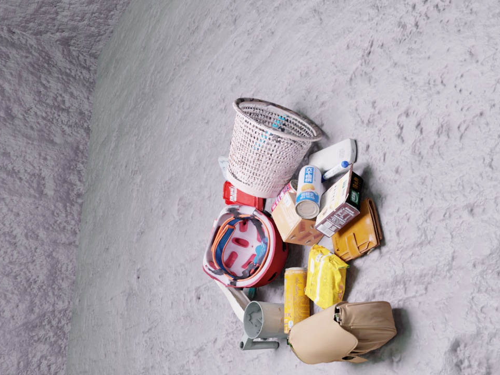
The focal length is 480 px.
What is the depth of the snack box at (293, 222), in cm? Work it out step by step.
Opposite edges: (283, 196), (317, 243)
Physical span across the line of sight ≈ 13.5 cm
Span in the image = √((317 - 283)² + (243 - 196)²) = 58 px
Distance = focal length × physical span / span in the image = 480 × 13.5 / 58 = 111.7 cm
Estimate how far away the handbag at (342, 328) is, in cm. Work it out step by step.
Opposite edges: (288, 334), (396, 330)
Physical span across the line of sight ≈ 20.4 cm
Span in the image = √((396 - 288)² + (334 - 330)²) = 108 px
Distance = focal length × physical span / span in the image = 480 × 20.4 / 108 = 90.7 cm
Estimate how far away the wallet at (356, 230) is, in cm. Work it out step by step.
Opposite edges: (376, 206), (334, 253)
Physical span across the line of sight ≈ 13.2 cm
Span in the image = √((376 - 334)² + (253 - 206)²) = 63 px
Distance = focal length × physical span / span in the image = 480 × 13.2 / 63 = 100.6 cm
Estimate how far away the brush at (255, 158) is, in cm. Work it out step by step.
Opposite edges: (230, 158), (273, 158)
Physical span across the line of sight ≈ 12.3 cm
Span in the image = 273 - 230 = 43 px
Distance = focal length × physical span / span in the image = 480 × 12.3 / 43 = 137.3 cm
